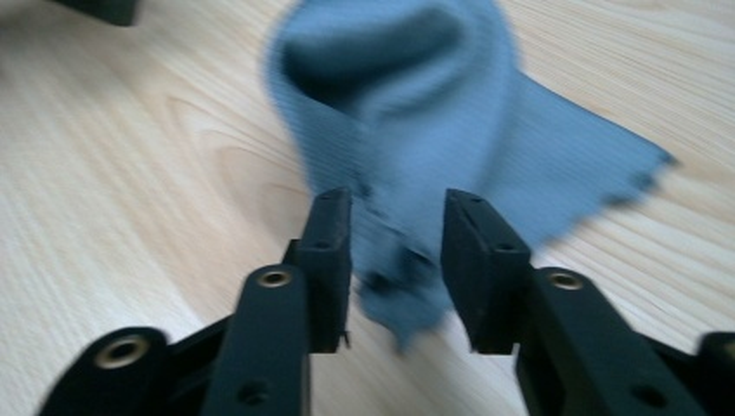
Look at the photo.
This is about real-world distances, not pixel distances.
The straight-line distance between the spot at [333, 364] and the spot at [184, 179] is 0.097 m.
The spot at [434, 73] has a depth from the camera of 0.165 m.
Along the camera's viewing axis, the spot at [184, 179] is 0.154 m out.
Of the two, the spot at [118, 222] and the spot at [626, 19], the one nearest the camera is the spot at [118, 222].
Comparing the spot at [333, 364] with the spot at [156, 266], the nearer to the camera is the spot at [333, 364].
